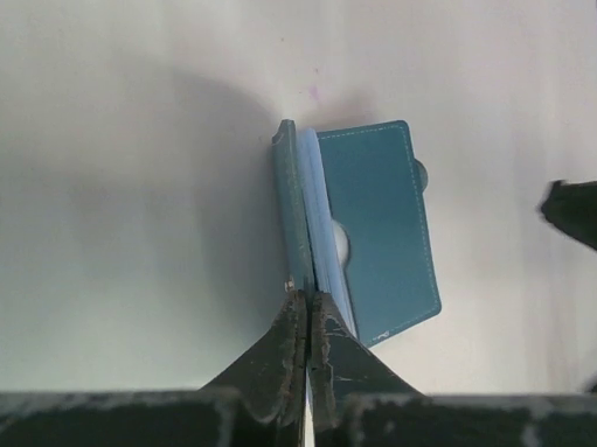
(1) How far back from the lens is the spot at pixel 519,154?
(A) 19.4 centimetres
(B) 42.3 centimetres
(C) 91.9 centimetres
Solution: B
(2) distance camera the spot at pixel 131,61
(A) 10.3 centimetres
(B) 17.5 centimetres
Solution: B
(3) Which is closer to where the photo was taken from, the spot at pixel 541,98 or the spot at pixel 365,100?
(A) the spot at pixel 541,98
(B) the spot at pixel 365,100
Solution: B
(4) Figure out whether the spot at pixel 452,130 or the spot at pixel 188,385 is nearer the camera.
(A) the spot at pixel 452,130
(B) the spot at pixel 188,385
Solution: B
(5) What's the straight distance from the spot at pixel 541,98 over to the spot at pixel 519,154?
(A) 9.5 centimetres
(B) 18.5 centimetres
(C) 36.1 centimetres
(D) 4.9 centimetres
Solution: A
